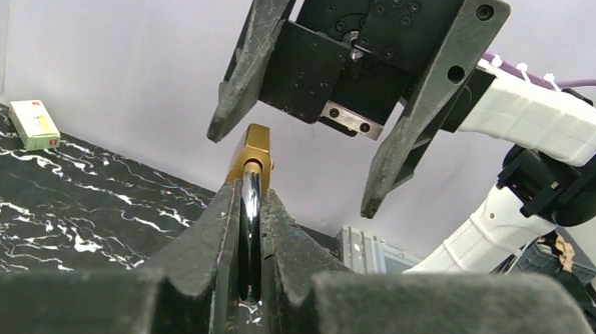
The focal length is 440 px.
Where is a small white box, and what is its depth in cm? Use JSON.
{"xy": [34, 123], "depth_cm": 77.8}
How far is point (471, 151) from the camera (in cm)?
78.5
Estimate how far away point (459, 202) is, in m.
0.842
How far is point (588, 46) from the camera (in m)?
0.676
